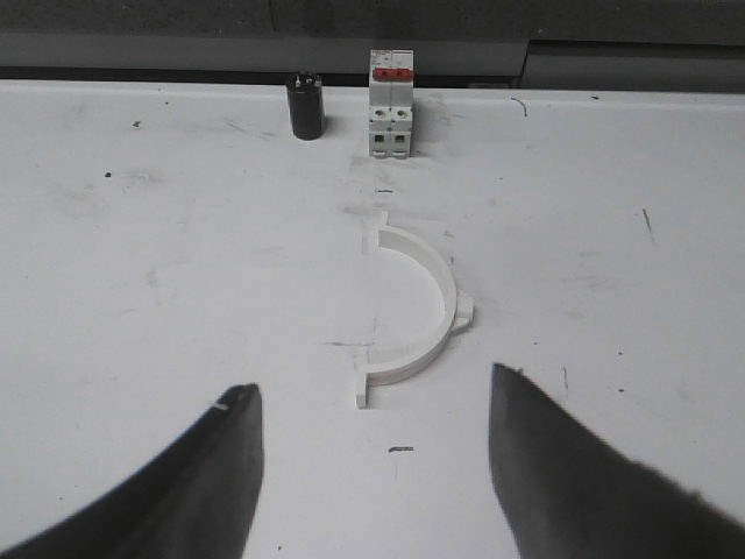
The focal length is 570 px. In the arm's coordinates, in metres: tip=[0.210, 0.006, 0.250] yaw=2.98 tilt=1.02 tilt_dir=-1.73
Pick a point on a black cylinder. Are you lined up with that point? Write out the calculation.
Black cylinder: pixel (304, 86)
Where the gripper would land if lowered straight down: below the image
Offset right in the image ≈ -0.058 m
Offset up in the image ≈ 0.362 m
Image right, in the arm's axes = (cos(yaw), sin(yaw)) = (cos(2.98), sin(2.98)) = (-0.987, 0.161)
Image up, in the arm's axes = (-sin(yaw), cos(yaw)) = (-0.161, -0.987)
Move = offset right × image right + offset up × image up = -0.058 × (-0.987, 0.161) + 0.362 × (-0.161, -0.987) = (-0.001, -0.367) m
Target = tip + move = (0.210, 0.006) + (-0.001, -0.367) = (0.209, -0.361) m
Distance to move = √((-0.001)² + (-0.367)²) = 0.367 m
Lined up (within 0.02 m)? 0.367 ≥ 0.02, so no
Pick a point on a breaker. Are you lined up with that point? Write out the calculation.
Breaker: pixel (391, 66)
Where the gripper would land if lowered straight down: below the image
Offset right in the image ≈ 0.014 m
Offset up in the image ≈ 0.361 m
Image right, in the arm's axes = (cos(yaw), sin(yaw)) = (cos(2.98), sin(2.98)) = (-0.987, 0.161)
Image up, in the arm's axes = (-sin(yaw), cos(yaw)) = (-0.161, -0.987)
Move = offset right × image right + offset up × image up = 0.014 × (-0.987, 0.161) + 0.361 × (-0.161, -0.987) = (-0.072, -0.354) m
Target = tip + move = (0.210, 0.006) + (-0.072, -0.354) = (0.138, -0.348) m
Distance to move = √((-0.072)² + (-0.354)²) = 0.361 m
Lined up (within 0.02 m)? 0.361 ≥ 0.02, so no
